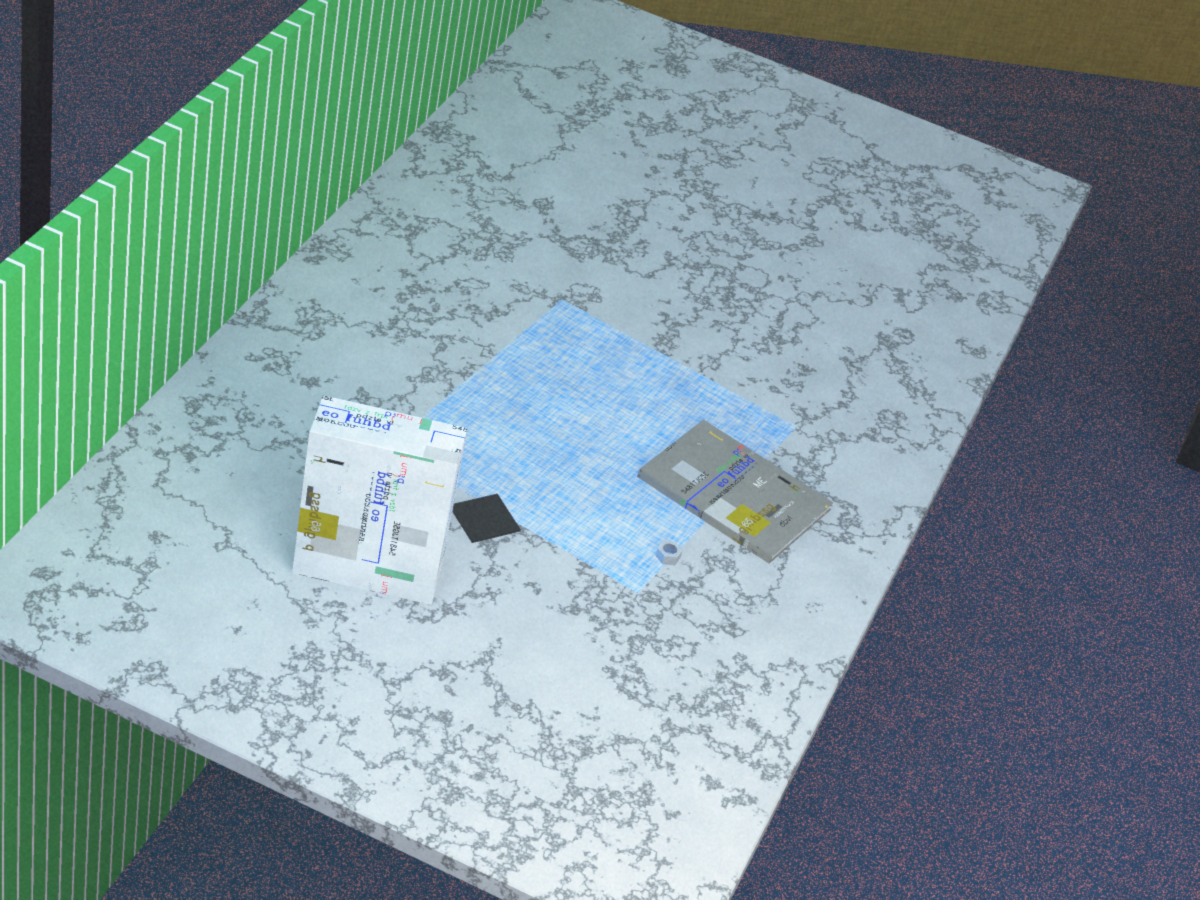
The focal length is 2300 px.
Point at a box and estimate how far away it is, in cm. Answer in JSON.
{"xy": [377, 499], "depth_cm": 243.7}
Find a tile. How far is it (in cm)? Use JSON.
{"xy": [485, 518], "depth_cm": 264.1}
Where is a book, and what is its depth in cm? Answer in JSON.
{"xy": [735, 490], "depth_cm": 273.8}
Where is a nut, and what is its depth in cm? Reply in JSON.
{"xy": [671, 549], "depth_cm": 265.4}
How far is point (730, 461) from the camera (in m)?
2.774
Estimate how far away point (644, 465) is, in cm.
274.2
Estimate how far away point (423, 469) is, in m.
2.400
